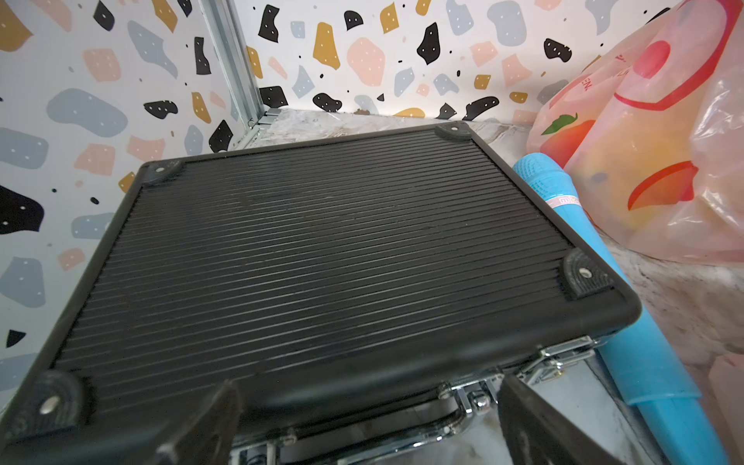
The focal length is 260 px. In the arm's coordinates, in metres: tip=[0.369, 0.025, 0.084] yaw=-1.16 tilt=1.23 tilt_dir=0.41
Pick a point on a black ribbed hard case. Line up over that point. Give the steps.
Black ribbed hard case: at (322, 249)
Spot straight below the gripper: (367, 401)
Gap right in the image ~ -0.027 m
Gap up in the image ~ 0.075 m
Image right, in the arm's axes = (cos(yaw), sin(yaw)) = (cos(-1.16), sin(-1.16)) = (0.399, -0.917)
Image up, in the arm's axes = (-sin(yaw), cos(yaw)) = (0.917, 0.399)
Move = gap right * image right + gap up * image up = -0.027 * (0.399, -0.917) + 0.075 * (0.917, 0.399) = (0.058, 0.055) m
Goal = tip + move = (0.369, 0.025) + (0.058, 0.055) = (0.427, 0.080) m
Distance to move = sqrt(0.058**2 + 0.055**2) = 0.080 m
Lined up before the move (within 0.02 m)? 0.080 >= 0.02, so no
